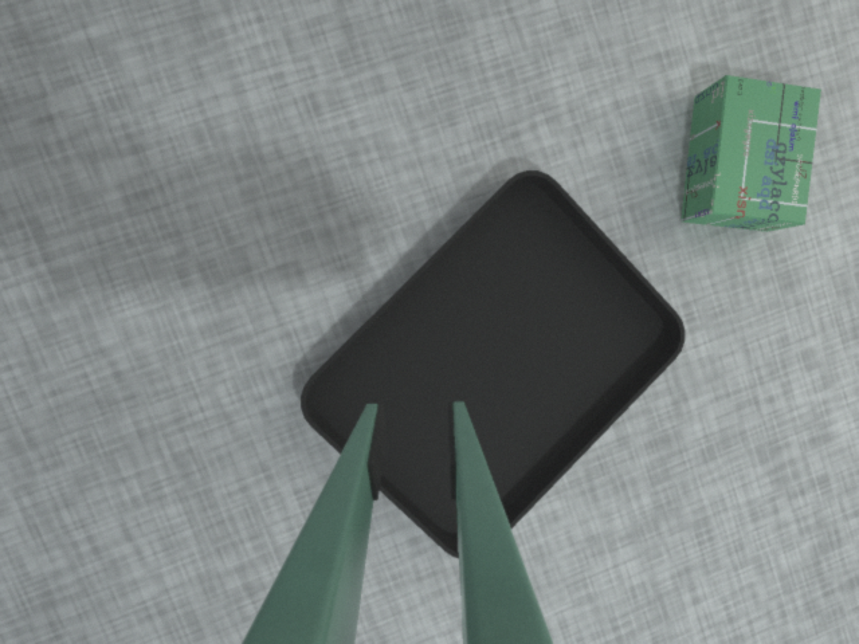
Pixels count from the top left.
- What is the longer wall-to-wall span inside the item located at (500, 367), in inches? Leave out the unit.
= 7.4
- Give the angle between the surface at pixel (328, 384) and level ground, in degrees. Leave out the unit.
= 0
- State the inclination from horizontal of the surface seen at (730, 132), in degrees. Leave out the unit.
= 0
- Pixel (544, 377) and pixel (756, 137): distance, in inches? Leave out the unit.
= 7.1
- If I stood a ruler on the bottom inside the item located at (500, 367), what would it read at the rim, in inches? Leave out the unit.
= 0.6
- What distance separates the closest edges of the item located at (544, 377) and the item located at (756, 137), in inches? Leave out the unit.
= 1.9
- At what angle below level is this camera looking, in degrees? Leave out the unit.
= 84
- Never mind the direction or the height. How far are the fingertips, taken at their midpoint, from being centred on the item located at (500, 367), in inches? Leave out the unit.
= 2.1
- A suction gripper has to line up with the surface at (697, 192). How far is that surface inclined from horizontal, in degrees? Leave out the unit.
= 90
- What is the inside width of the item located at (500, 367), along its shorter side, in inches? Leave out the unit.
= 5.5
